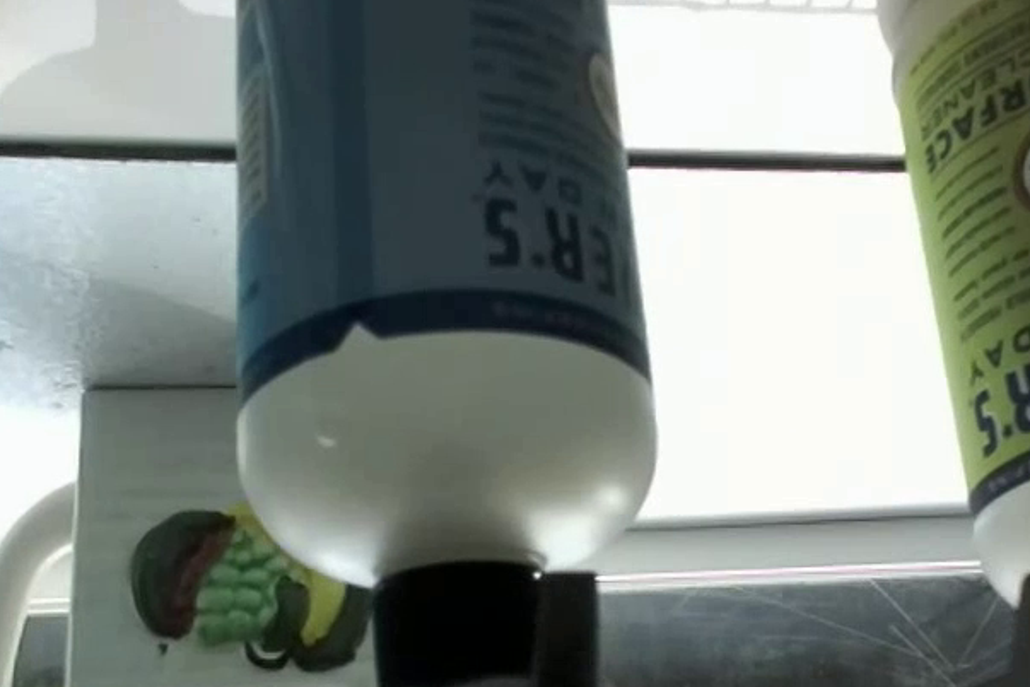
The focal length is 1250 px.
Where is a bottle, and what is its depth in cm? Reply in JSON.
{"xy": [446, 417], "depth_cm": 17.8}
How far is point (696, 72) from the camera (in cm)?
28.5
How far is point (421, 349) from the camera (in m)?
0.18
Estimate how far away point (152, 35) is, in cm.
25.6
